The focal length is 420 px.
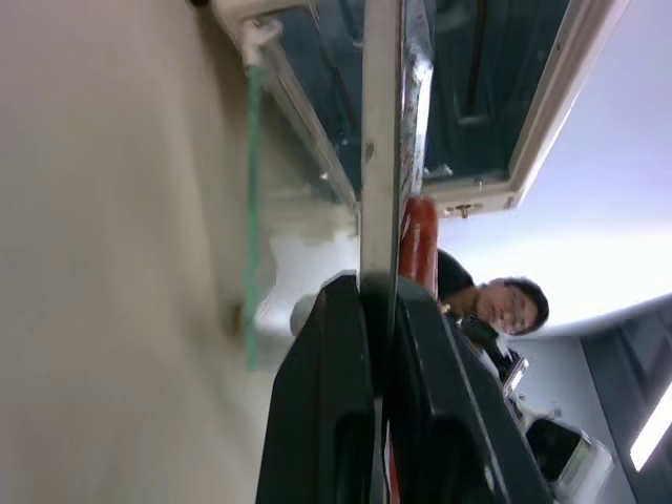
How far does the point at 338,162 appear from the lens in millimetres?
352

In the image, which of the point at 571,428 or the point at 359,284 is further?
the point at 571,428

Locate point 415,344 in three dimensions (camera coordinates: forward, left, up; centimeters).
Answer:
(6.6, -1.3, -1.5)

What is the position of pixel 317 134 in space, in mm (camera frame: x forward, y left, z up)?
(310, 14, 89)

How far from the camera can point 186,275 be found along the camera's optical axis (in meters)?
0.177

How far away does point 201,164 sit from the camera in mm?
192

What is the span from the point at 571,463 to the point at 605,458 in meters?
0.021

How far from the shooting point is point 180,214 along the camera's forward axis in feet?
0.579

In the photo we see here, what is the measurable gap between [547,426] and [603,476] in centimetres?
4.1

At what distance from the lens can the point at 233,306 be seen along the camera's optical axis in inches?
8.15

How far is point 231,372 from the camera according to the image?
0.202m

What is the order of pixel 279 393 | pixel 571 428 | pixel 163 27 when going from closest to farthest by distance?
1. pixel 279 393
2. pixel 163 27
3. pixel 571 428

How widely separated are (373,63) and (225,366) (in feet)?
0.542

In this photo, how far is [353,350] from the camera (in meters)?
0.065

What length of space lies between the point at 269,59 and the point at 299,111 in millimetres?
54

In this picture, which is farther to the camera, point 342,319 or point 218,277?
point 218,277

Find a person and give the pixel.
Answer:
[504, 305]

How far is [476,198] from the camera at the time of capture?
0.407 meters
